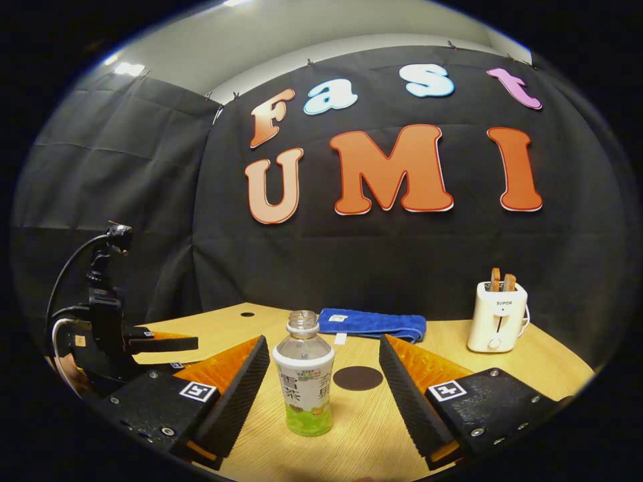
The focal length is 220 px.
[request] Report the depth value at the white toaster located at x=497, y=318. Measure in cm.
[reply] Close to 28.6 cm.
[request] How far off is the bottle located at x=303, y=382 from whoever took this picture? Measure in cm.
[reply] Maybe 16.1 cm.
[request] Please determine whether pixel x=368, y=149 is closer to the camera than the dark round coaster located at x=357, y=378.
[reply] no
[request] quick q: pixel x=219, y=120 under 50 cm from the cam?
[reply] no
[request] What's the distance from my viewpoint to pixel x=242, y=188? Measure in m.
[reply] Close to 0.795 m.
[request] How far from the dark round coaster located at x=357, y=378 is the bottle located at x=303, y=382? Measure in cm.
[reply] They're about 20.6 cm apart.
